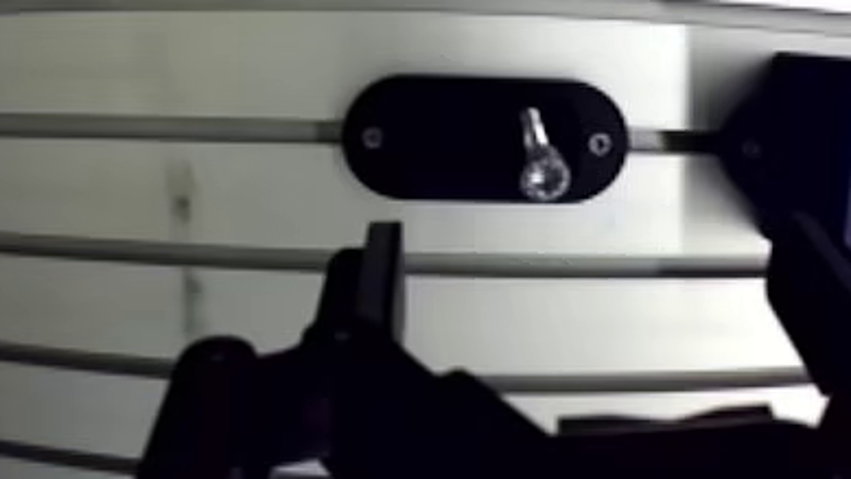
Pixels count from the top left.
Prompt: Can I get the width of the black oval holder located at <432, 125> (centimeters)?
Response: ~4.3 centimeters

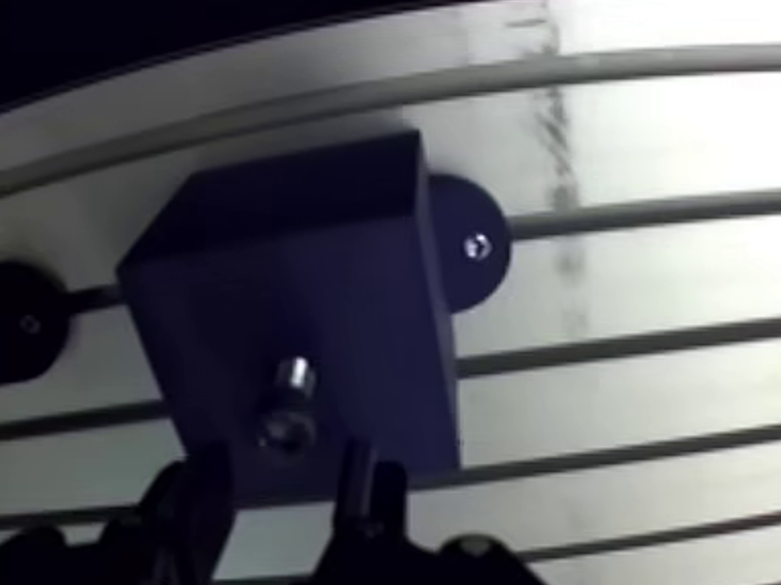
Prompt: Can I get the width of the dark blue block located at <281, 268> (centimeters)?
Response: ~7.6 centimeters

